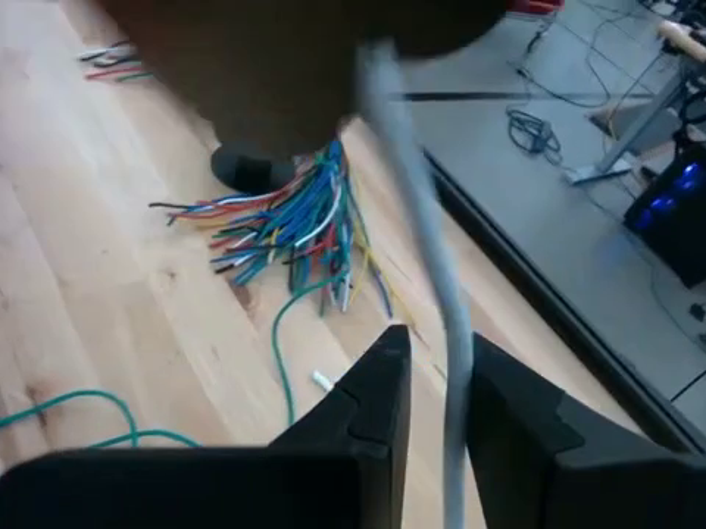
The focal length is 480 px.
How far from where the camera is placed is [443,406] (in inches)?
12.03

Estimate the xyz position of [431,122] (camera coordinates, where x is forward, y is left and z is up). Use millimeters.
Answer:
(2189, -370, 660)

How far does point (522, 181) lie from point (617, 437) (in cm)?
222.6

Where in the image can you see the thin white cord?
(418, 191)

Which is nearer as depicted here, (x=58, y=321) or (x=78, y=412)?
(x=78, y=412)

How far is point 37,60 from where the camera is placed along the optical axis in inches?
15.53

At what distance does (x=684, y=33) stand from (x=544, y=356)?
207.0 cm

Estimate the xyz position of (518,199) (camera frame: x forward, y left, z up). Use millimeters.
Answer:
(2009, -720, 284)

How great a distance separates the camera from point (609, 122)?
9.611ft

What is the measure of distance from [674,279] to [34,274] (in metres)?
2.368

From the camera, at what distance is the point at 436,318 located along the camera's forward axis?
354 mm

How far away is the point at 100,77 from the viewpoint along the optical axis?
0.407m

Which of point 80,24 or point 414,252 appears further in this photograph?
point 80,24

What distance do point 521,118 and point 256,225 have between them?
2596mm

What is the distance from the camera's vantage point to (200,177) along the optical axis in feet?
1.212

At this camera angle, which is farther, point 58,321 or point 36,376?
point 58,321

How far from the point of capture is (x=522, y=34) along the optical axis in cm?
358.6

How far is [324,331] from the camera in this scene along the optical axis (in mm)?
314
